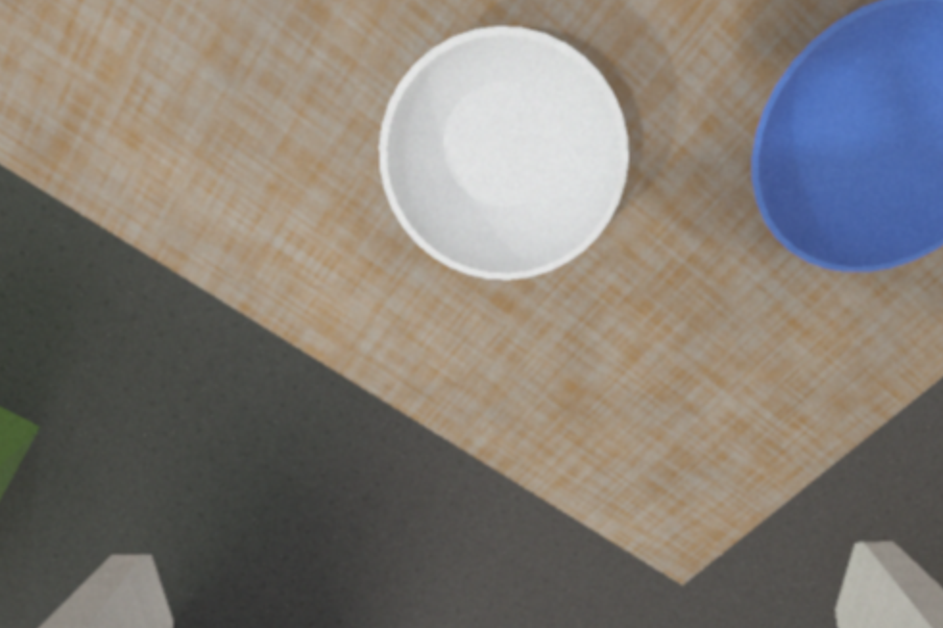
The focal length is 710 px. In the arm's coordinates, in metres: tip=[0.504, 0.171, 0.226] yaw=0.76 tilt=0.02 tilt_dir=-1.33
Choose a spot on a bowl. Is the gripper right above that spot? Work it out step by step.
Bowl: pixel (504, 152)
Spot straight below the gripper: (507, 112)
Offset right in the picture ~ -0.002 m
Offset up in the picture ~ -0.019 m
Picture right, in the arm's axes = (cos(yaw), sin(yaw)) = (cos(0.76), sin(0.76)) = (0.725, 0.689)
Picture up, in the arm's axes = (-sin(yaw), cos(yaw)) = (-0.689, 0.725)
Move = offset right * picture right + offset up * picture up = -0.002 * (0.725, 0.689) + (-0.019) * (-0.689, 0.725) = (0.012, -0.015) m
New position = tip + move = (0.504, 0.171) + (0.012, -0.015) = (0.516, 0.156) m
Distance to move = sqrt(0.012**2 + (-0.015)**2) = 0.019 m
Lined up (within 0.02 m)? 0.019 < 0.02, so yes
